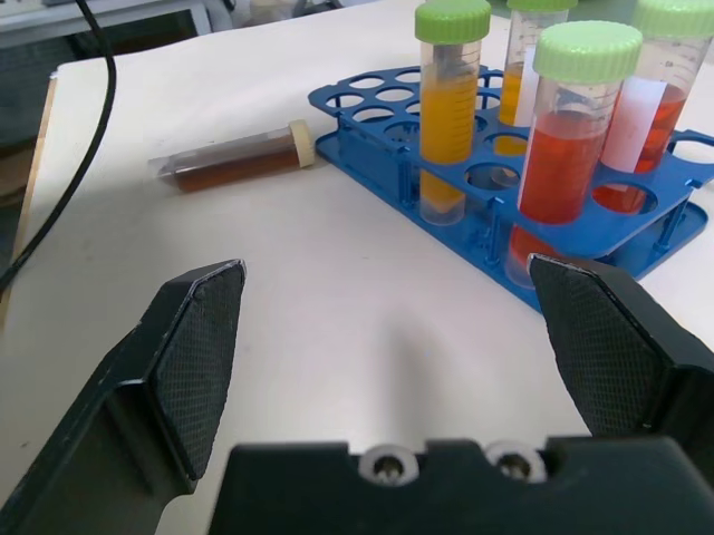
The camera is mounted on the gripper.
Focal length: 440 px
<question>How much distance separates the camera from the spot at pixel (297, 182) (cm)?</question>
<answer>about 31.8 cm</answer>
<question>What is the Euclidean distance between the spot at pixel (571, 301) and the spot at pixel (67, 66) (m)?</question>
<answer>about 0.711 m</answer>
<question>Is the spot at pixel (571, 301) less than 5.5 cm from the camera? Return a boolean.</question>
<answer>false</answer>
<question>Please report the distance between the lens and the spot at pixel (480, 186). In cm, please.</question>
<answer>about 23.2 cm</answer>
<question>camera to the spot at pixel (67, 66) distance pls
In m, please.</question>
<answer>about 0.584 m</answer>
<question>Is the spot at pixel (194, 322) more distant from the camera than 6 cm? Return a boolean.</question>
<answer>true</answer>
